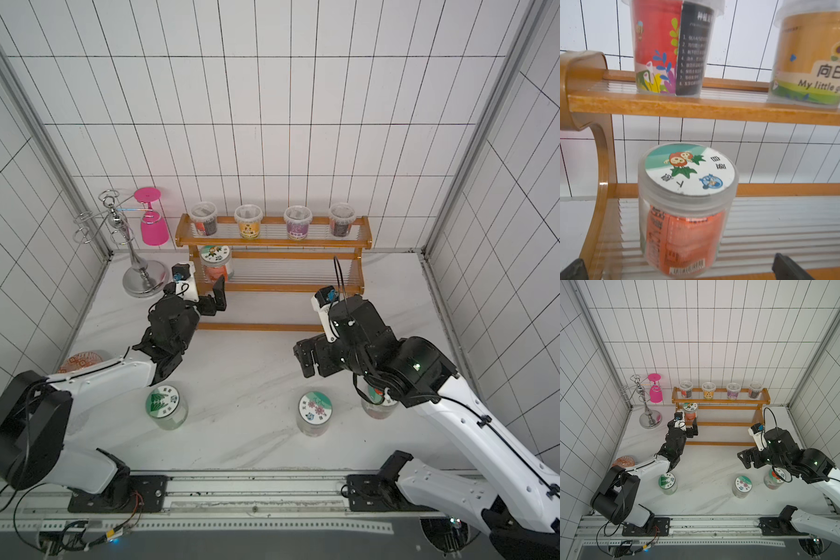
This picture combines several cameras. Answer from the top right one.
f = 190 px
The arm brings its fingertips to the seed container near column 686, row 209 by translating the gripper 1 cm to the right, 0 cm up and 4 cm forward.
